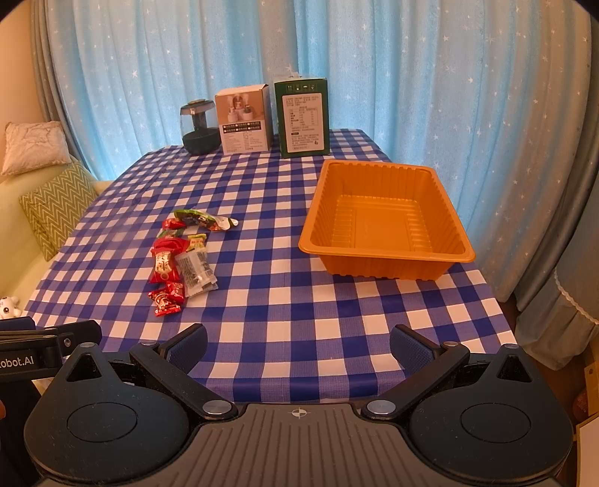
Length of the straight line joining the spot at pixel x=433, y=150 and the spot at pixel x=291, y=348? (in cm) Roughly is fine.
Just about 91 centimetres.
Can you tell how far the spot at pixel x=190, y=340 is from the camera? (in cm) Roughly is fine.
It's 10 centimetres away.
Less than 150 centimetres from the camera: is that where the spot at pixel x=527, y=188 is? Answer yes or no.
yes
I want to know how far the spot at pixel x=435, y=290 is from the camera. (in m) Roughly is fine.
Maybe 0.34 metres.
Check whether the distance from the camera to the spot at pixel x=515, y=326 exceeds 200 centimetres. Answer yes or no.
no
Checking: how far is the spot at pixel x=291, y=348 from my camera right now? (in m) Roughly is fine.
It's 0.29 metres away.
